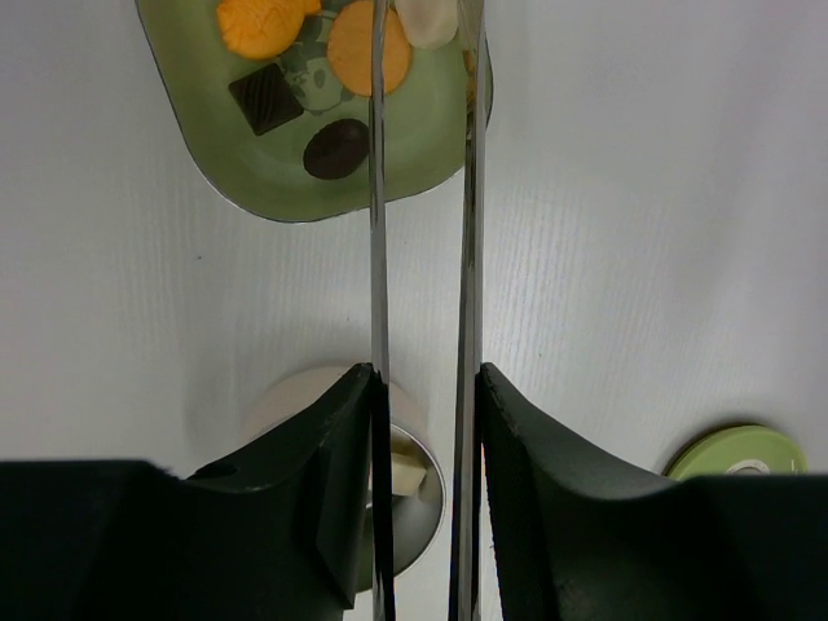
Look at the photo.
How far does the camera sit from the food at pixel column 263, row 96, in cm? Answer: In this image, the depth of the food at pixel column 263, row 96 is roughly 24.3 centimetres.
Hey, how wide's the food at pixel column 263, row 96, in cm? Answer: To grasp the food at pixel column 263, row 96, the gripper must open about 2.6 centimetres.
